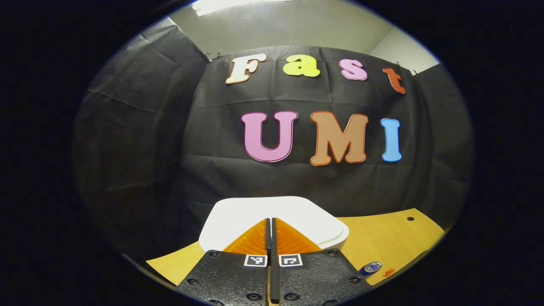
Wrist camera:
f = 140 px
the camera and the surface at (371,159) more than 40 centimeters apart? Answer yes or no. yes
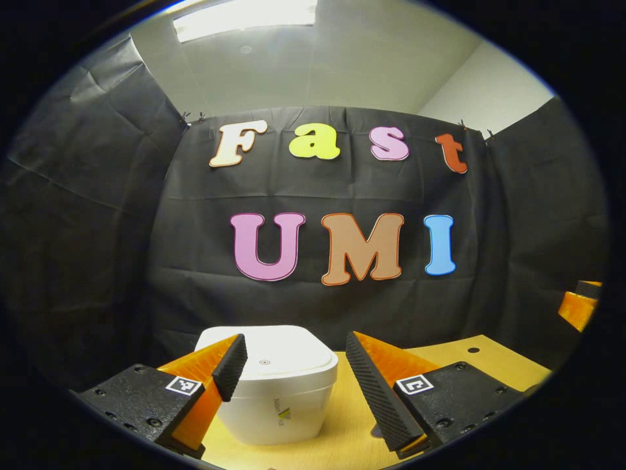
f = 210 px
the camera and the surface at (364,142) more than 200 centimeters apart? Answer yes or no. no
